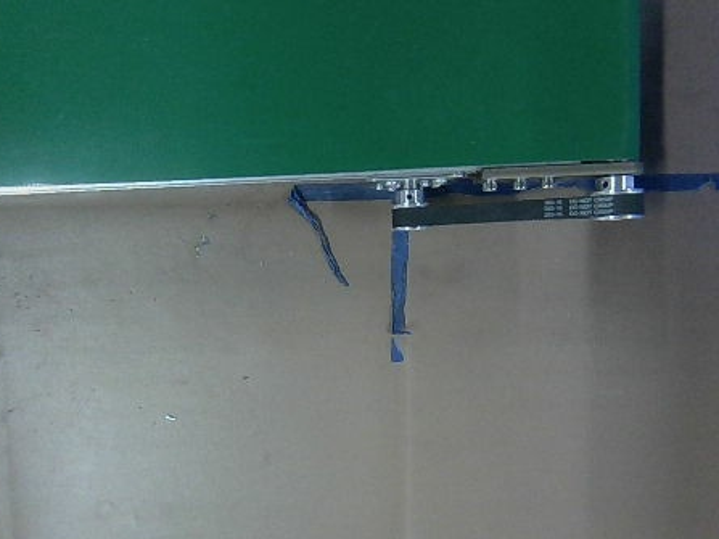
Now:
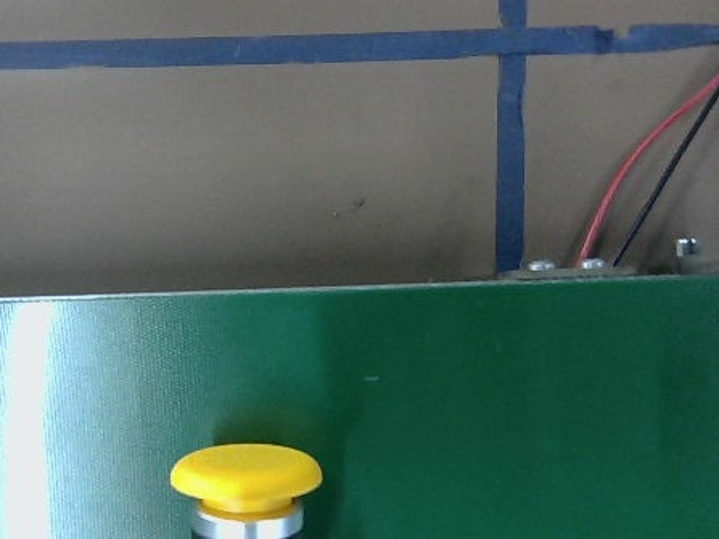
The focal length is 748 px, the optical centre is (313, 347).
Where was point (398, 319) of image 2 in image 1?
out of view
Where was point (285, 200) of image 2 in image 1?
out of view
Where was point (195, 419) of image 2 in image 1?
out of view
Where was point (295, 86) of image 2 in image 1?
out of view
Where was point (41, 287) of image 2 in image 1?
out of view
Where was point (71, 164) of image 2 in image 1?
out of view
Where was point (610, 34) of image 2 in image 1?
out of view
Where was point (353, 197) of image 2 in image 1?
out of view
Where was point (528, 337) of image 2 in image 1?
out of view
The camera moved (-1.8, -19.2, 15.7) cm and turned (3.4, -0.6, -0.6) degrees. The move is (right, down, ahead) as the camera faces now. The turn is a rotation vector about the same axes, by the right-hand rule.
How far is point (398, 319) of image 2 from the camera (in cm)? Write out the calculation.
Same point in image 1: out of view, so can't triangulate
Estimated depth ≈ 21.0 cm
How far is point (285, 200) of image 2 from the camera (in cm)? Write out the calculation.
Same point in image 1: out of view, so can't triangulate
Estimated depth ≈ 27.9 cm
